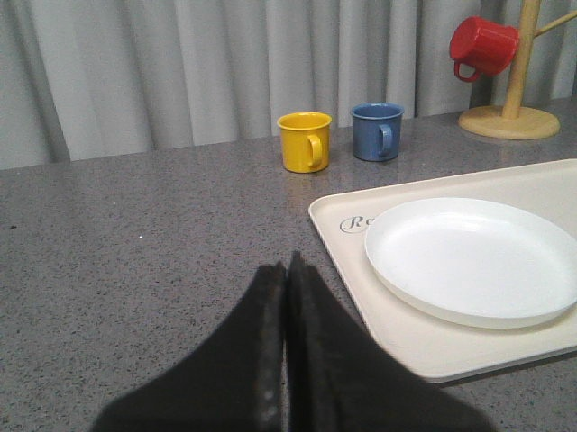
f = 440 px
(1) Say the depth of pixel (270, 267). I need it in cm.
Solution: 11.9 cm
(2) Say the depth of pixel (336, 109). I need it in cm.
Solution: 82.1 cm
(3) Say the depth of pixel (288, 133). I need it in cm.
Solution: 61.6 cm
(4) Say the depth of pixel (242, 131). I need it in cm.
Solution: 79.7 cm
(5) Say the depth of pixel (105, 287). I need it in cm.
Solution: 42.0 cm
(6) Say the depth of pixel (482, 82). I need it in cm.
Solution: 85.1 cm
